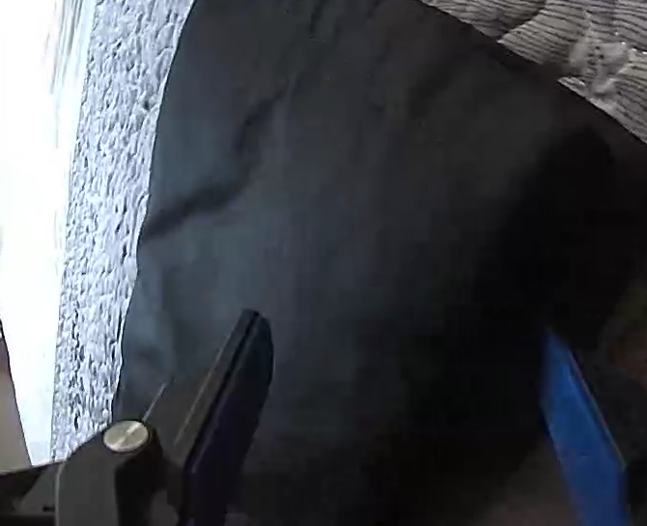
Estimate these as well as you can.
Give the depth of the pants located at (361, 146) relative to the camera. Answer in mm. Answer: About 153 millimetres
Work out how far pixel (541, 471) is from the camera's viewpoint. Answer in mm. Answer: About 141 millimetres
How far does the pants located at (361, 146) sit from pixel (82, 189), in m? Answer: About 0.618 metres
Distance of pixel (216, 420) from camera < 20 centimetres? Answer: Yep
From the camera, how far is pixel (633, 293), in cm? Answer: About 12.1 centimetres
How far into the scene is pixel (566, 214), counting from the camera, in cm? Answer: About 11.4 centimetres
